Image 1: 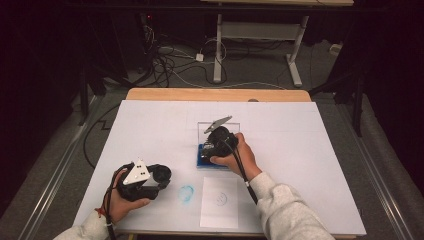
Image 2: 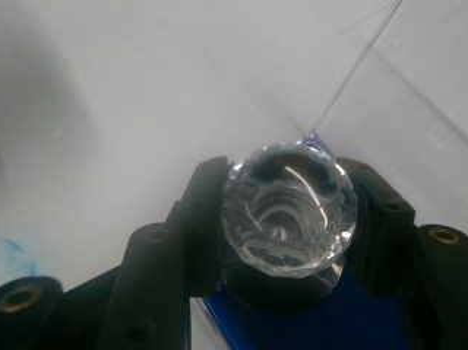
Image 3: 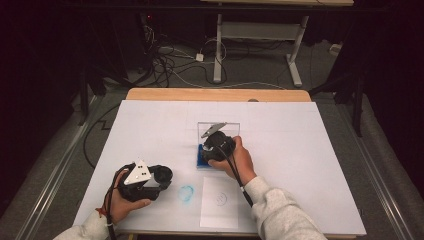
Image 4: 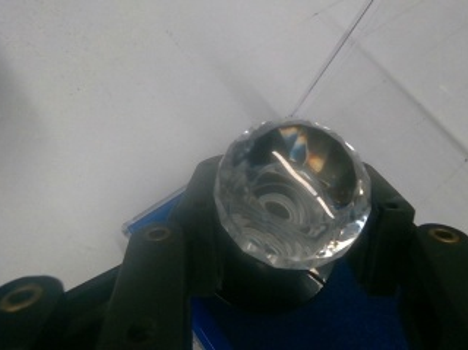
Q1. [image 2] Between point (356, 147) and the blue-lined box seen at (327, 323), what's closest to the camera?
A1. The blue-lined box seen at (327, 323).

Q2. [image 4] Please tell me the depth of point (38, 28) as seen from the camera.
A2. 178 mm.

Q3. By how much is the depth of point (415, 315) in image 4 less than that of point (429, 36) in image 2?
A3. 125 mm.

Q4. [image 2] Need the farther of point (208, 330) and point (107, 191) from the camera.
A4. Point (107, 191).

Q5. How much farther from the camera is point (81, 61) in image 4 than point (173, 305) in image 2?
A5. 117 mm.

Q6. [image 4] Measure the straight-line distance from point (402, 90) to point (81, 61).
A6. 175 mm.

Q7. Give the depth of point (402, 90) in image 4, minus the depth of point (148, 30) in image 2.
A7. -38 mm.

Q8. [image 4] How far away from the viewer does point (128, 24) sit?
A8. 181 mm.

